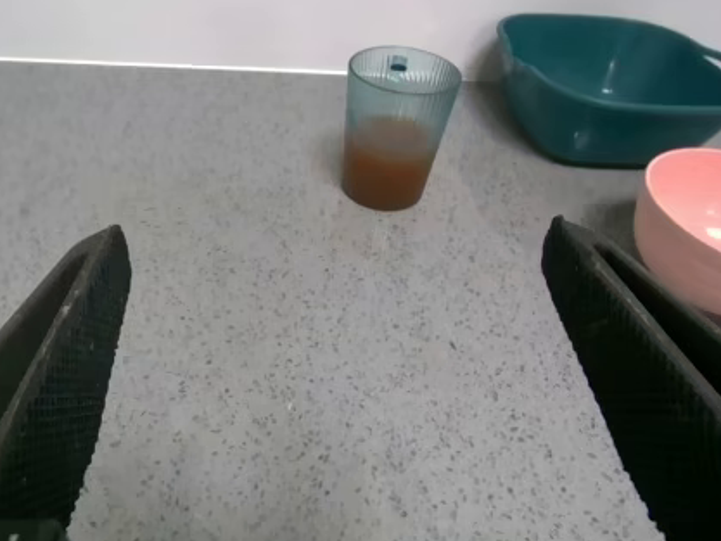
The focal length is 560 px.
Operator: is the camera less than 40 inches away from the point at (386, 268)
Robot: Yes
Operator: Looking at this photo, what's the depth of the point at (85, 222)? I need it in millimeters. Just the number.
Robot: 407
